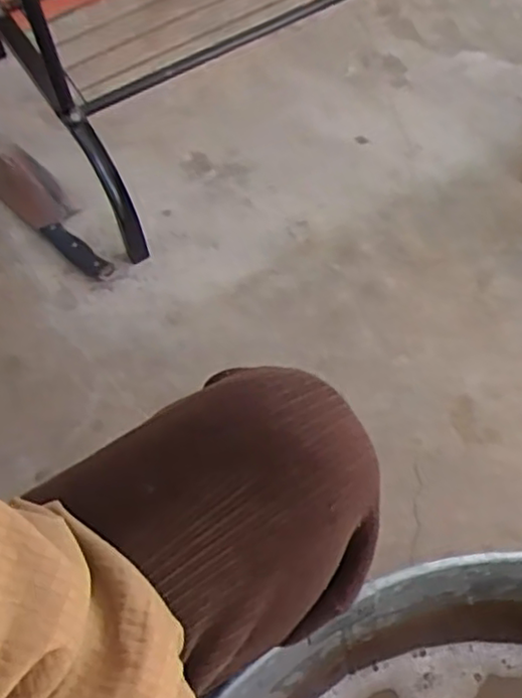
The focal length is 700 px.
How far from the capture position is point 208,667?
0.395 m

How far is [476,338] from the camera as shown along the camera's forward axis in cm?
91.0

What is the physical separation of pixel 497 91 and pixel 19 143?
75.5cm

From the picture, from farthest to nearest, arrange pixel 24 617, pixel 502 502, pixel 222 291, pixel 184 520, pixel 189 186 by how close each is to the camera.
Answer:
pixel 189 186, pixel 222 291, pixel 502 502, pixel 184 520, pixel 24 617

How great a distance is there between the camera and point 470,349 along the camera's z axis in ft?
2.948

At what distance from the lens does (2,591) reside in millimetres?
312

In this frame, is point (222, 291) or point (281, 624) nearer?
point (281, 624)

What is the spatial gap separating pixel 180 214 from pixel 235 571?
73.4cm

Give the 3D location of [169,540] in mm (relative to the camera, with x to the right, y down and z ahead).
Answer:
(-48, 100, 361)

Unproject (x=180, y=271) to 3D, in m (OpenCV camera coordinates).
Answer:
(-0.111, -0.107, 0.967)

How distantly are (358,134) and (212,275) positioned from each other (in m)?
0.340

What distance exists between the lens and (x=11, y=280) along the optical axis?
99.2cm

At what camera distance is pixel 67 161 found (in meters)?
1.090

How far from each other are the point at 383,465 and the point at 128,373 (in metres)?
0.343

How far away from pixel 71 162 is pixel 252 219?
0.305 meters

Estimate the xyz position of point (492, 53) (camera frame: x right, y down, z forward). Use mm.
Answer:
(376, -478, 1144)

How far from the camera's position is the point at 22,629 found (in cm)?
31.2

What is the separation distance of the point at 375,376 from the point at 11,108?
2.406 ft

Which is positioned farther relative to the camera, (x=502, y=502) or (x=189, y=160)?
(x=189, y=160)

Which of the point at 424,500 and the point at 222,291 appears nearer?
the point at 424,500

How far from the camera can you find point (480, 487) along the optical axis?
0.807m

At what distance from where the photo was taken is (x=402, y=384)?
869mm

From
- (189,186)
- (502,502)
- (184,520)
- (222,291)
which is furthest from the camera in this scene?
(189,186)
